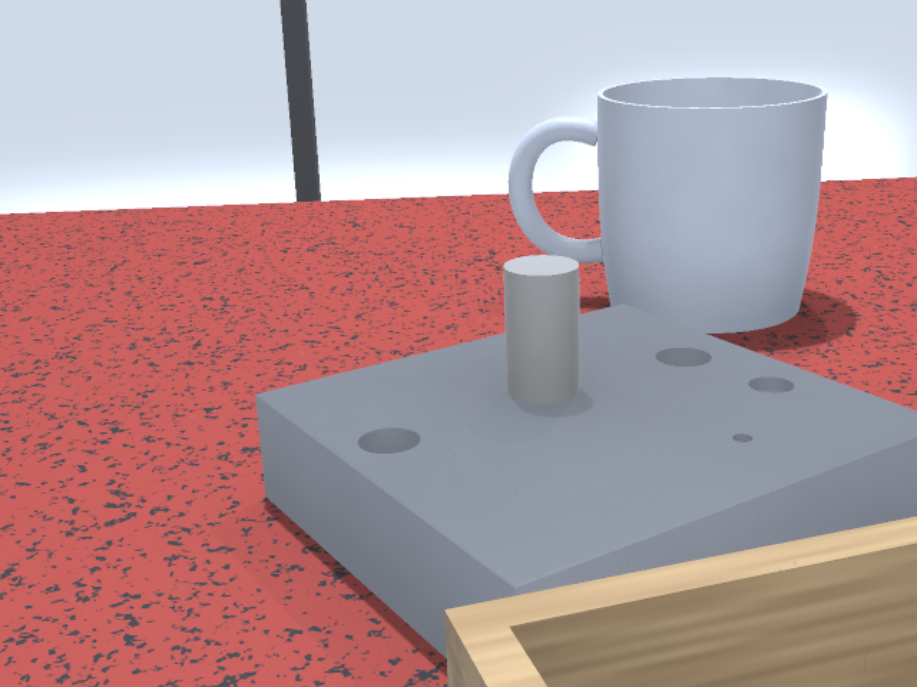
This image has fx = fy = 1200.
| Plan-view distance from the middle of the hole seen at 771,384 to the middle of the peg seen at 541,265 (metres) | 0.061 |
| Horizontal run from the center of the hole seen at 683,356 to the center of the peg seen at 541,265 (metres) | 0.047 |
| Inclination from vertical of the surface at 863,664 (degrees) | 0 |
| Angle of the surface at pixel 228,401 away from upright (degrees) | 90 |
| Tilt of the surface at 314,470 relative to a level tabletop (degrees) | 90 |
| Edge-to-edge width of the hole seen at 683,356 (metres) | 0.016 |
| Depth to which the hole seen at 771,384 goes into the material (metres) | 0.003 |
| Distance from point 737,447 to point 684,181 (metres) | 0.172 |
